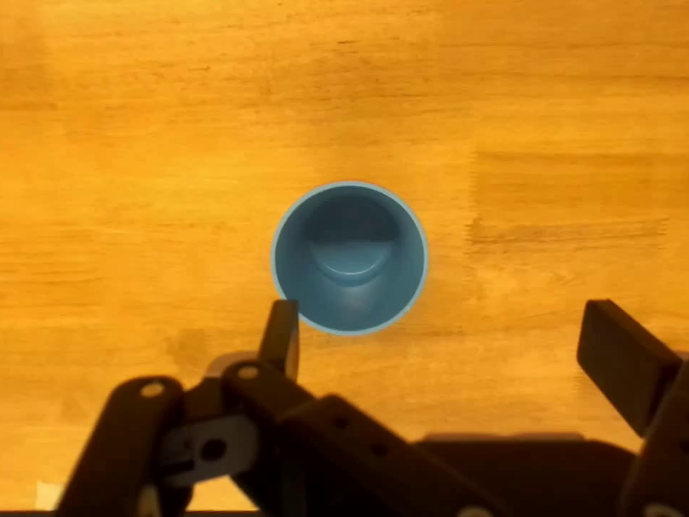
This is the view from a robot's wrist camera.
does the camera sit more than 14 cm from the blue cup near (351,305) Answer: Yes.
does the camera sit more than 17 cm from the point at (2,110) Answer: Yes.
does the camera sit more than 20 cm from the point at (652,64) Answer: Yes.
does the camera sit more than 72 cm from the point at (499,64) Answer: No.
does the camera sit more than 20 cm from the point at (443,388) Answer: Yes.
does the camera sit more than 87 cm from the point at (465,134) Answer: No.
